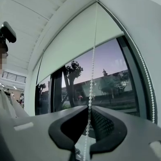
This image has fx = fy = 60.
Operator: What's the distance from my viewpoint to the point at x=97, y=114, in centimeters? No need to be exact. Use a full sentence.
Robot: Measured from the camera, the point at x=97, y=114 is 9 cm away.
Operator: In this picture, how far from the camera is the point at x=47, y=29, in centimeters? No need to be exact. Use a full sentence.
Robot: The point at x=47, y=29 is at a depth of 104 cm.
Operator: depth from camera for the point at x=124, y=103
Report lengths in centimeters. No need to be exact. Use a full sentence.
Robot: The point at x=124, y=103 lies at roughly 28 cm from the camera.
